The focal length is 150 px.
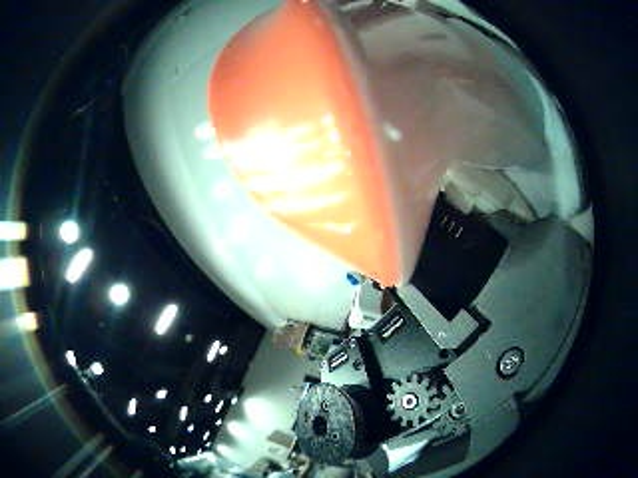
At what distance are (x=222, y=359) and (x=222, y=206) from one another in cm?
541.3

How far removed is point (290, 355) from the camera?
4.720 meters

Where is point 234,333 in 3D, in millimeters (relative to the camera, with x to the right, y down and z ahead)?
(-2784, 3246, 4113)

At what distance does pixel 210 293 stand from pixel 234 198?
387.2 centimetres

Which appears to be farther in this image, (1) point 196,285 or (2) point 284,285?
(1) point 196,285

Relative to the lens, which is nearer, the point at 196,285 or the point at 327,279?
the point at 327,279

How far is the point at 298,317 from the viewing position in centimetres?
223.4

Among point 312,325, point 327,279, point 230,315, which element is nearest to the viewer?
point 327,279

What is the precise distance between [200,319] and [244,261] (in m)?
3.351

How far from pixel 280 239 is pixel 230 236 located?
1.905 feet

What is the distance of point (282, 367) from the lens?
4.414 meters

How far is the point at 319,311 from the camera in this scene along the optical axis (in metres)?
1.683

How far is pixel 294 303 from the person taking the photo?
179.4 centimetres

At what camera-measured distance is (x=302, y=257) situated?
1073 millimetres

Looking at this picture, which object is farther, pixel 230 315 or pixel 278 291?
pixel 230 315

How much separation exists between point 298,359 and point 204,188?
6.052 m

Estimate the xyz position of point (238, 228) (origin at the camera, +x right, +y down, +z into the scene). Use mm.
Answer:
(-627, -70, 1116)

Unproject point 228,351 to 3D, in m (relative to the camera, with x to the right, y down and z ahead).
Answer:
(-2.961, 3.819, 3.757)

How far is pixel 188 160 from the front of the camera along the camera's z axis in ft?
2.647

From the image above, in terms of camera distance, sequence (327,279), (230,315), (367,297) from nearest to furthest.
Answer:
1. (367,297)
2. (327,279)
3. (230,315)

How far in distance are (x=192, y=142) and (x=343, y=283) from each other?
1471mm

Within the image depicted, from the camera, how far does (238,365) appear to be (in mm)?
4076

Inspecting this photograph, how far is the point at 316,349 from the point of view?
144.3 cm
